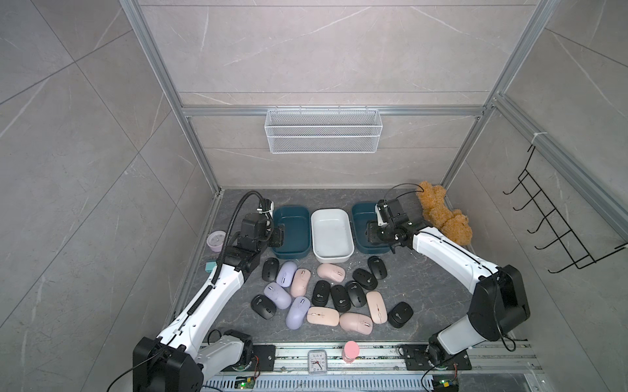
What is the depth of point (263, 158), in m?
1.13
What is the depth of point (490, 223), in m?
0.97
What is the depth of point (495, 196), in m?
0.96
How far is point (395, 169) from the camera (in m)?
1.20
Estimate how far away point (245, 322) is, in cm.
82.3
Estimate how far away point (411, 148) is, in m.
1.09
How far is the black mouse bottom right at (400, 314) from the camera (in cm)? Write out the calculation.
Edges: (400, 301), (400, 328)
Real size: about 9.1 cm
Apparent size = 328 - 301 = 27 px
Focal length: about 240 px
Depth = focal length * real size / apparent size = 240 * 9.1 / 27 = 80.9 cm
